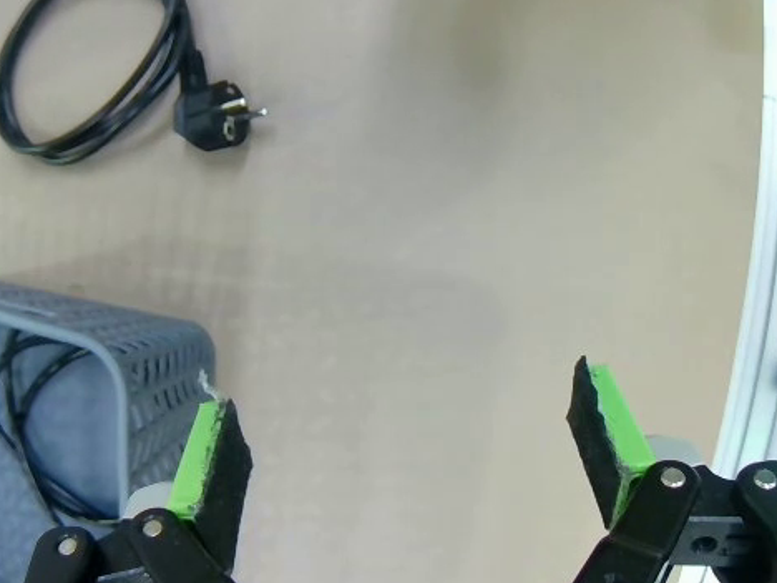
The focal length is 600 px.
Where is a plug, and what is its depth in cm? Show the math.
Location: (211, 115)
Opposite edges: (191, 142), (236, 86)
Span in pixels = sqrt((236 - 191)^2 + (142 - 86)^2) = 72 px
Actual span ≈ 3.9 cm
Depth = focal length * actual span / span in pixels = 600 * 3.9 / 72 = 32.5 cm
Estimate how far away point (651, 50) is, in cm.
32.8
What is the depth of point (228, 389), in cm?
33.8
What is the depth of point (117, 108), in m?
0.32
